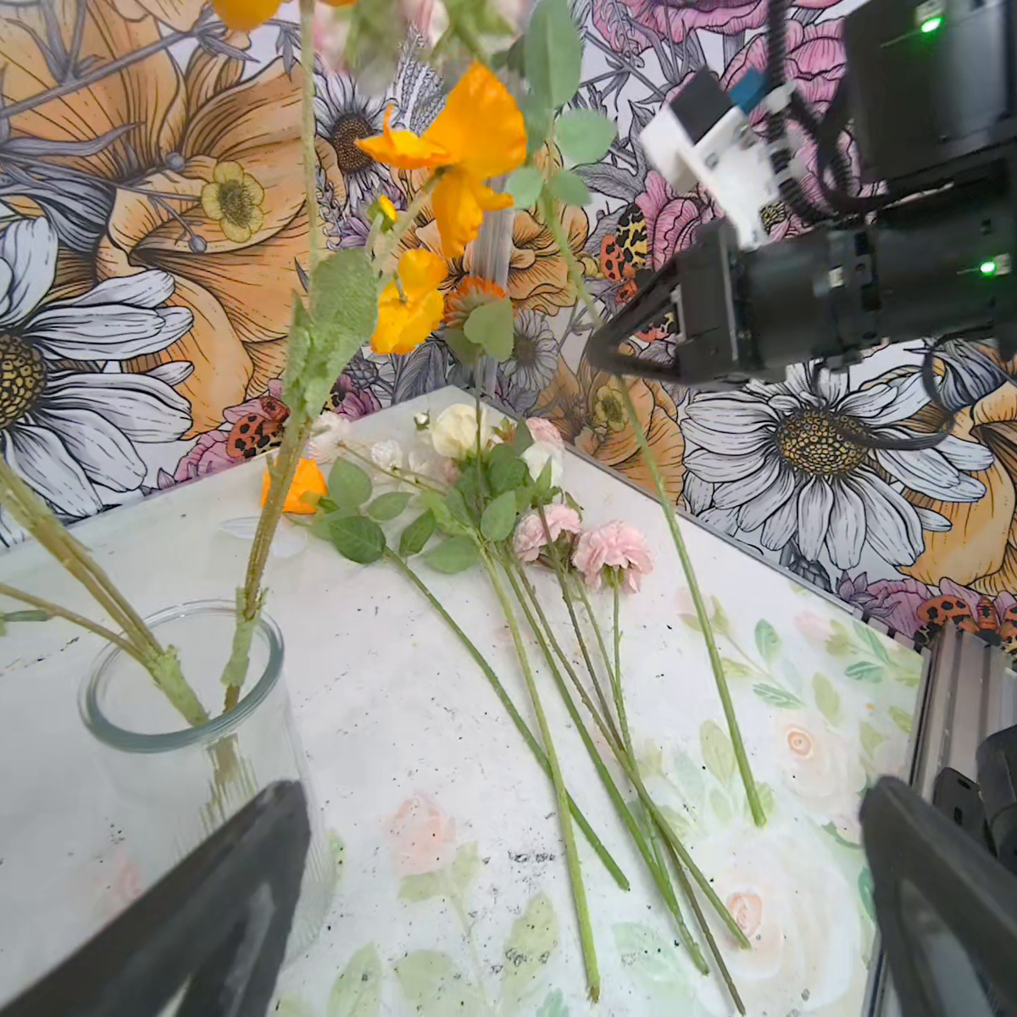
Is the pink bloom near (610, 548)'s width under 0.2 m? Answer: Yep.
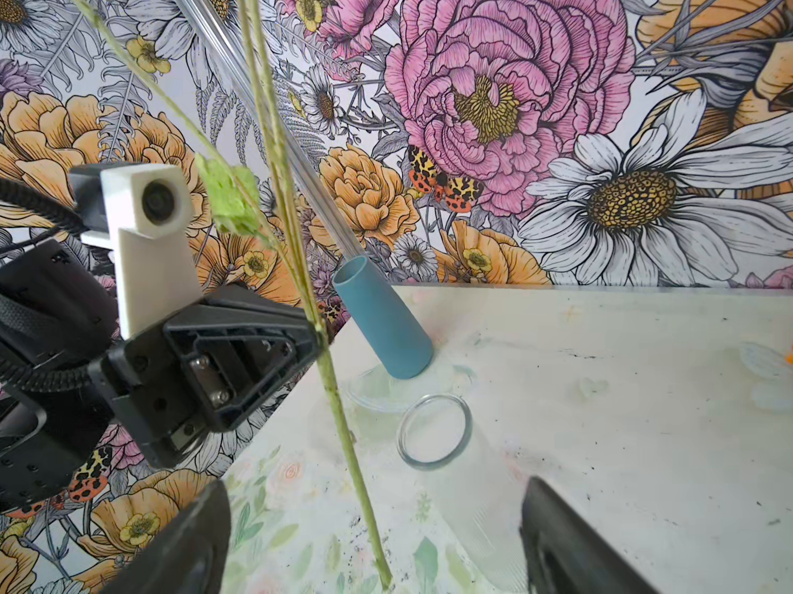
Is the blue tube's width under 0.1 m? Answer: Yep.
